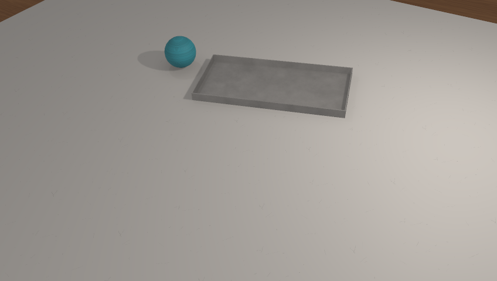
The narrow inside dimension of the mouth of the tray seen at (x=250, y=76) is 148 millimetres.
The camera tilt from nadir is 48 degrees.
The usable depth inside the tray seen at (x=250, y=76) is 16 millimetres.
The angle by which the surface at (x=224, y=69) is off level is 0 degrees.
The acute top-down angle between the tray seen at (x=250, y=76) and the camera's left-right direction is 14 degrees.
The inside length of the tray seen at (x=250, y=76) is 312 millimetres.
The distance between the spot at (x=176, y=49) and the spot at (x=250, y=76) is 173 millimetres.
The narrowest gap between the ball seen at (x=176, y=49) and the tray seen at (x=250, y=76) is 34 millimetres.
